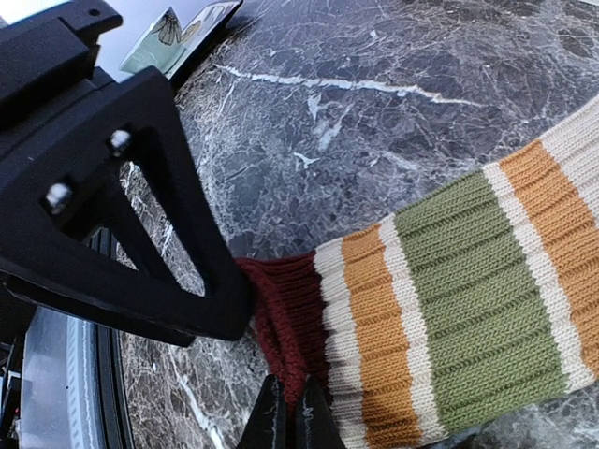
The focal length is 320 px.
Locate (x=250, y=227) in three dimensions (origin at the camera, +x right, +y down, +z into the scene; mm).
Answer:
(-19, 1, 152)

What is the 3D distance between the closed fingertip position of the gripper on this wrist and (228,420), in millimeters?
42

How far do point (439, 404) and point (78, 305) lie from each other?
119 millimetres

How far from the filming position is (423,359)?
7.5 centimetres

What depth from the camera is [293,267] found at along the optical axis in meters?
0.113

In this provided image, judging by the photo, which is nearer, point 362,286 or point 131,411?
point 362,286

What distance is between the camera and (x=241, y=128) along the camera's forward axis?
19.9 centimetres

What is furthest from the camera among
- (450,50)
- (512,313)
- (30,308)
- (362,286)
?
(30,308)

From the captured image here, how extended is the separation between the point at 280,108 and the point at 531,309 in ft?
0.529

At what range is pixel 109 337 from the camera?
0.212 meters

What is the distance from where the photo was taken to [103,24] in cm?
6.3

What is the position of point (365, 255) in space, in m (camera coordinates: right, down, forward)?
(0.024, 0.010, 0.100)

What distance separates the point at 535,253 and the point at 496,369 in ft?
0.103

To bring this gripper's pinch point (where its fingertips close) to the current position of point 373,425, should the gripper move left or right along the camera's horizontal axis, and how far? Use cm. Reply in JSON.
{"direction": "right", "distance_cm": 2.2}

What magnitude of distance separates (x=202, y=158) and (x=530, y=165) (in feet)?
0.648

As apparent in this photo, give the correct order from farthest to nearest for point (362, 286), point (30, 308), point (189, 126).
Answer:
1. point (30, 308)
2. point (189, 126)
3. point (362, 286)

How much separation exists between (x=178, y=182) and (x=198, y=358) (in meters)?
0.093

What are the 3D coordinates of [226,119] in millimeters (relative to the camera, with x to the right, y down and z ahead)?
(-47, -77, 220)

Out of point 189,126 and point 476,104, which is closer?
point 476,104

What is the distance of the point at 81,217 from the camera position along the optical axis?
0.107 metres

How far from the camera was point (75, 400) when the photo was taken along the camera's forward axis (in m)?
0.212

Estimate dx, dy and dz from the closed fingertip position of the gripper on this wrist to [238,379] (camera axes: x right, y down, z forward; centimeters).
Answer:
(-2.2, 1.1, 2.6)

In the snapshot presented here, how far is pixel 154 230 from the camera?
0.223 meters

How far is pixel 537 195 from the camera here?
0.071 metres

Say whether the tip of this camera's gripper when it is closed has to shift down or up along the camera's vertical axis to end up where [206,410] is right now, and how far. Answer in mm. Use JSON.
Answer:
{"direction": "down", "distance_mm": 30}

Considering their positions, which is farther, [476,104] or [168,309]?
[476,104]
